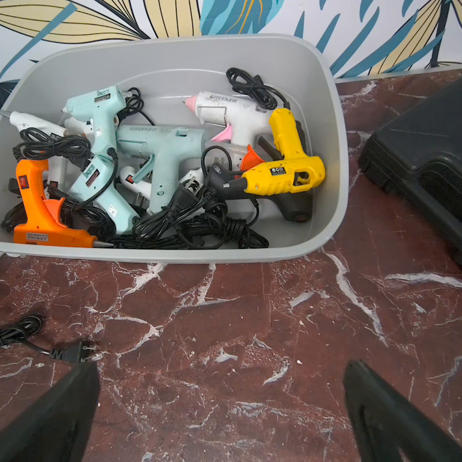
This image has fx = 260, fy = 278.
Input: which way does the storage box near (176, 55) need to move to get to the plug near (74, 353)? left or right?
Output: left
Input: Relative to the photo, should the storage box near (176, 55) be pushed down or up so it arrives at the plug near (74, 353)?
Output: down
